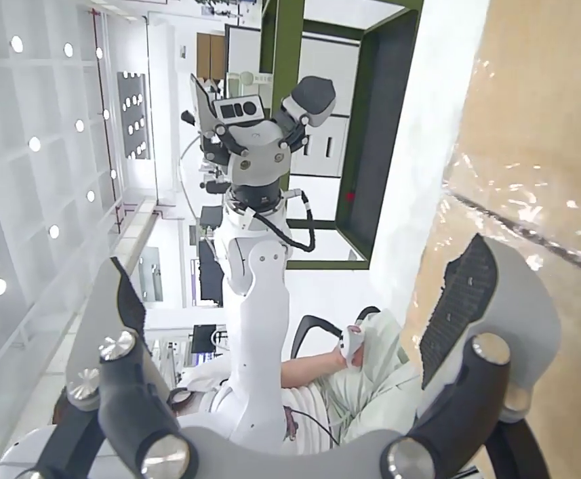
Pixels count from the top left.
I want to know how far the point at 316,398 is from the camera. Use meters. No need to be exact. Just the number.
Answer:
0.81
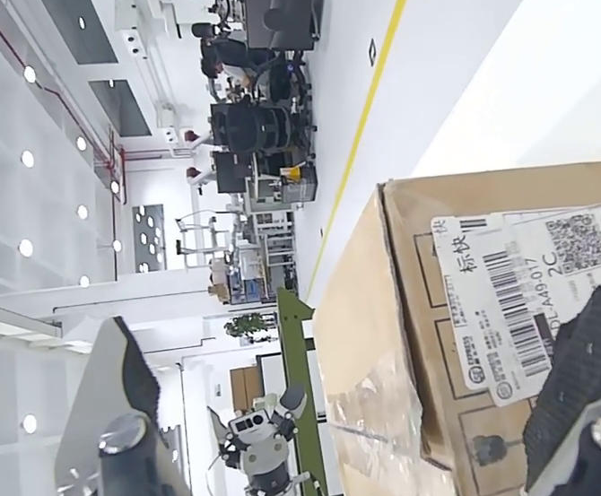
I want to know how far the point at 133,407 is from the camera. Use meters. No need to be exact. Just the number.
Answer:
0.10
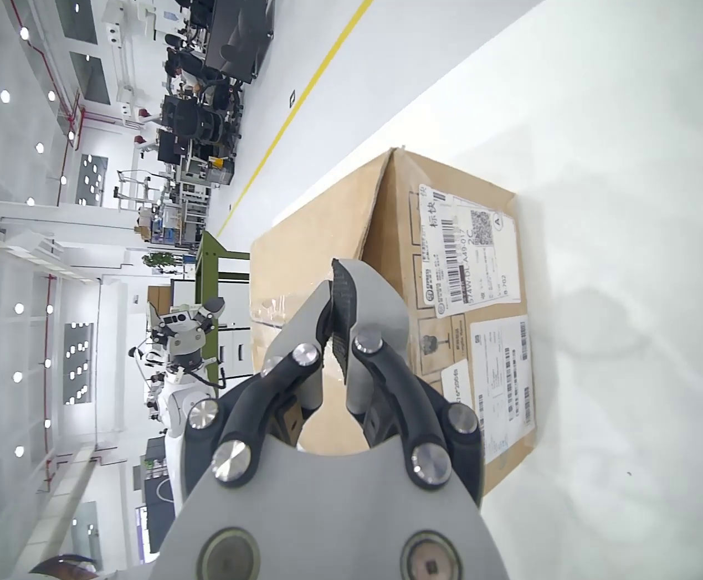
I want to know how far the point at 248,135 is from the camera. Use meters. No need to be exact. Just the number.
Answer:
3.12
